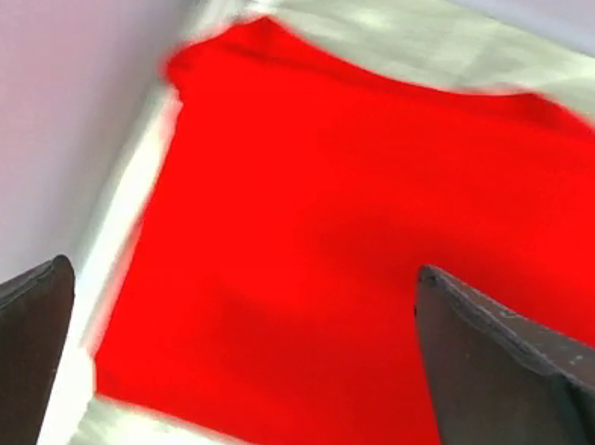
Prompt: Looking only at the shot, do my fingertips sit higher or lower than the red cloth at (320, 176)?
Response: lower

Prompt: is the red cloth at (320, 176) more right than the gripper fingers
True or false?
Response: true

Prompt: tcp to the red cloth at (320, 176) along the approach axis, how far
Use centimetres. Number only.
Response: 14.2

